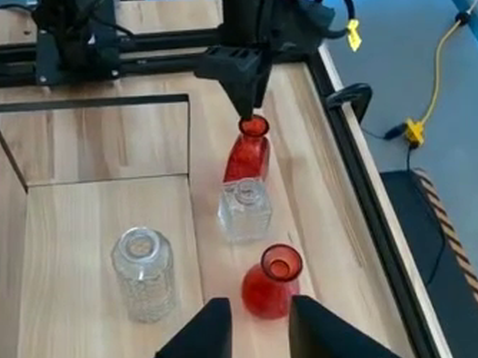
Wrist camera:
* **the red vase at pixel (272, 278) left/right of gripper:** Right
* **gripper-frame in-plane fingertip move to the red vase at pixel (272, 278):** 1.8 inches right, then 5.9 inches down
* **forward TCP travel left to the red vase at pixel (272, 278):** 13.0 inches
